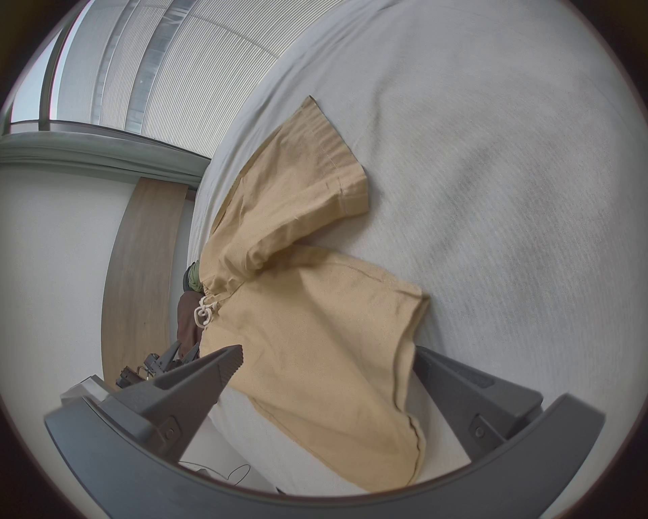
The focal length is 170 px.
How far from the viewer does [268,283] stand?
20.4 cm

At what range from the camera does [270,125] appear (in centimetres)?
29.5

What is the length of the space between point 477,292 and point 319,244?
4.78 inches

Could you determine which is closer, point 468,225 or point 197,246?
point 468,225

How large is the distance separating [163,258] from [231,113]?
0.975 meters

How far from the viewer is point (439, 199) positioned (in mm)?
89

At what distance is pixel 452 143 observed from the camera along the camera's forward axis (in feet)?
0.271

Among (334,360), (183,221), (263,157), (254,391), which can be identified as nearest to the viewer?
(334,360)

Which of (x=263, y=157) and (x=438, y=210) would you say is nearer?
(x=438, y=210)

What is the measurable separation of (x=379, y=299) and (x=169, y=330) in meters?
1.110

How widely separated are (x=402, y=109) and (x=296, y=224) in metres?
0.130

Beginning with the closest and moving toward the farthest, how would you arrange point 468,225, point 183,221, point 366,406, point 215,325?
point 468,225 < point 366,406 < point 215,325 < point 183,221

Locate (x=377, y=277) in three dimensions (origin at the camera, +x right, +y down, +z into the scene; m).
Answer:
(0.036, 0.012, 0.112)

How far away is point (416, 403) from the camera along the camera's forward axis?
0.082 metres

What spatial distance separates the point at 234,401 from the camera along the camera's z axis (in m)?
0.268

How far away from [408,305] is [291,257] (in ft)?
0.382

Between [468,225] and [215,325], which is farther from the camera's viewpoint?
[215,325]

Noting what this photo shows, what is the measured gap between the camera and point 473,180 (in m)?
0.075

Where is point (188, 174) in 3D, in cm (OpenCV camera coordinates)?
(-96.3, -60.3, 98.0)

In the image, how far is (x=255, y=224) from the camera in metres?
0.155

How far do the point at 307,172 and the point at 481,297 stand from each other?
0.581 ft

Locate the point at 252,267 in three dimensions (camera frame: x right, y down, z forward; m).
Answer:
(-0.063, 0.007, 0.150)

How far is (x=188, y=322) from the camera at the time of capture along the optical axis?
43.9 cm
